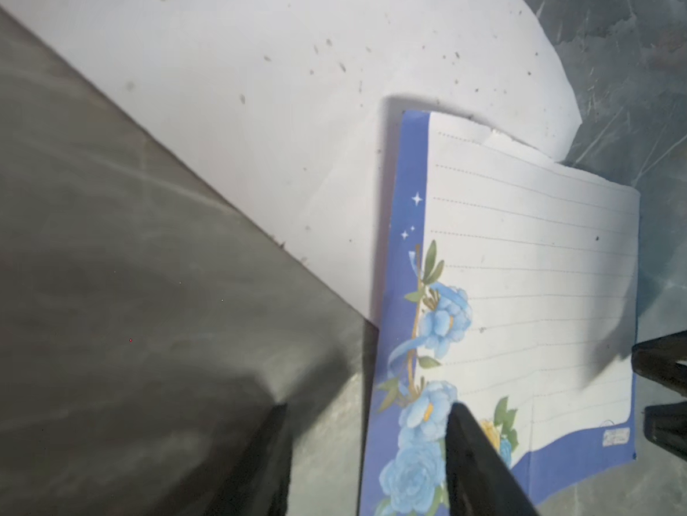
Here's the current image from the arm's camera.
Input: Alignment to the paper near 513,235, two components please: lateral and vertical.
A: left by 2.1 inches; up by 0.4 inches
B: right by 2.1 inches; up by 0.4 inches
Output: B: right by 2.1 inches; up by 0.4 inches
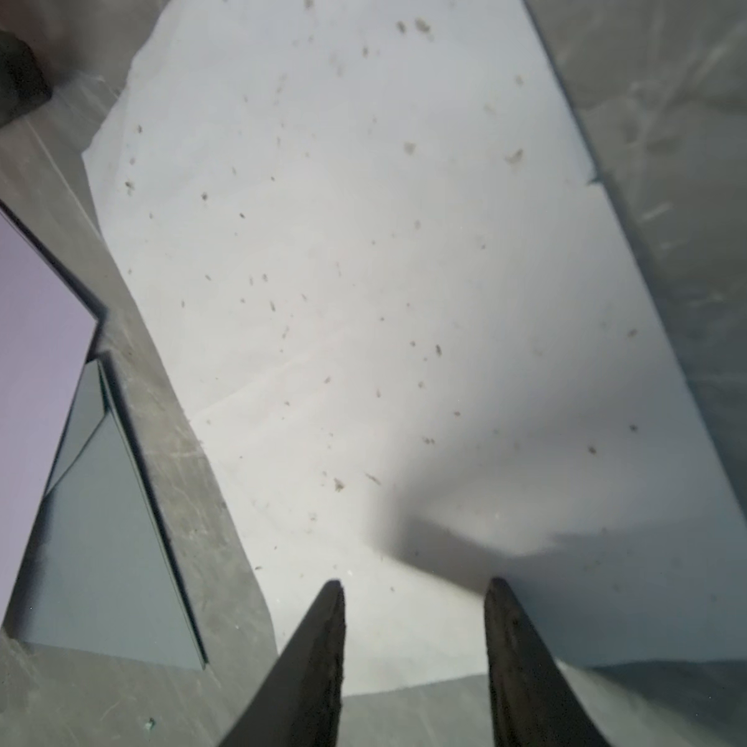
Input: Alignment to the purple envelope near 6,328, two components please: lateral and vertical.
A: right by 6.4 inches; up by 1.0 inches
B: left by 6.4 inches; up by 1.0 inches
C: right by 6.4 inches; down by 1.0 inches
D: left by 6.4 inches; down by 1.0 inches
Output: B: left by 6.4 inches; up by 1.0 inches
